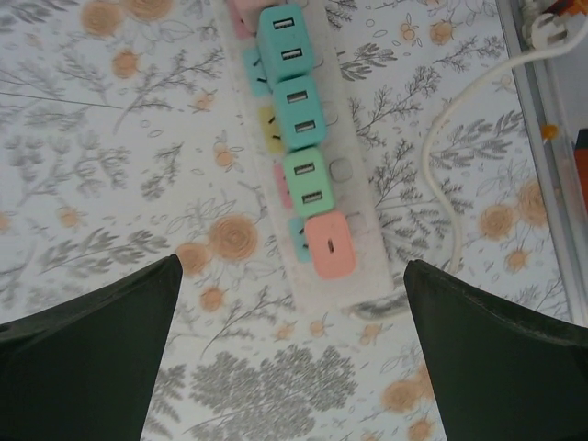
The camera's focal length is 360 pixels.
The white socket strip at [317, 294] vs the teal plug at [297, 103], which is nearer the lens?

the teal plug

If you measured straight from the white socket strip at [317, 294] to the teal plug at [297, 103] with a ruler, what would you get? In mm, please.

141 millimeters

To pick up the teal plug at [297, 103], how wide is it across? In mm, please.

28 millimeters

